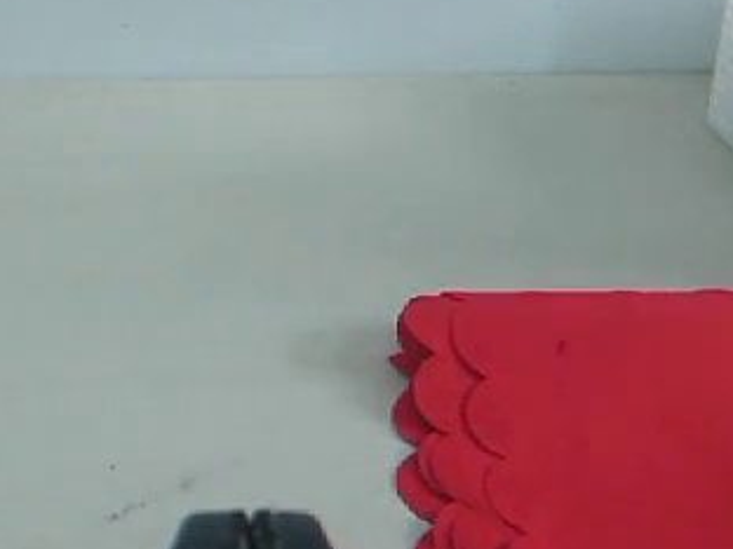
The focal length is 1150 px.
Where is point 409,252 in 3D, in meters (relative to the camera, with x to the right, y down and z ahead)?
(0.020, -0.010, 0.536)

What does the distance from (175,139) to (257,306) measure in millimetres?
158

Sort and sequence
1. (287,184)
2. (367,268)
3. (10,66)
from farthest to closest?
(10,66), (287,184), (367,268)

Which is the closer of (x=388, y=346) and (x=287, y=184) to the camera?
(x=388, y=346)

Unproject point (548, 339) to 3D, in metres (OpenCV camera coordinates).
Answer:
(0.071, 0.025, 0.462)

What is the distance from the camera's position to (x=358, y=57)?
68.9 cm

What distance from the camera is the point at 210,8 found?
2.155 feet

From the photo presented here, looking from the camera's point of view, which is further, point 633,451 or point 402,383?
point 402,383

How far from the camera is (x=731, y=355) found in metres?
0.467

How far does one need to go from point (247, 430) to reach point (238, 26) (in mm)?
314

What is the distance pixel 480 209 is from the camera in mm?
572

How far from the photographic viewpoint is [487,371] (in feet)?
1.463

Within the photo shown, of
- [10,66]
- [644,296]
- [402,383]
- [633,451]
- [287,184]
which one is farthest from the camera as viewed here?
[10,66]

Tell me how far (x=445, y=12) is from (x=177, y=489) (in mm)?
379

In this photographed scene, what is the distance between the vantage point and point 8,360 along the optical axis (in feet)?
1.477

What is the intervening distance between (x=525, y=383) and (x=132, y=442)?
14.9 centimetres

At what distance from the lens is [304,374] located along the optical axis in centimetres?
45.6

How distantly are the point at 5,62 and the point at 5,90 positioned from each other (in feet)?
0.060

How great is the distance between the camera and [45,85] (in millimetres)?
660

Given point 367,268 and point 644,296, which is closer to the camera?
point 644,296

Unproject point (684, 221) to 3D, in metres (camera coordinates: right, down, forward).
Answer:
(0.151, -0.025, 0.573)

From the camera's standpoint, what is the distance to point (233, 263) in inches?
20.41

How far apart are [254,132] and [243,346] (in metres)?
0.190
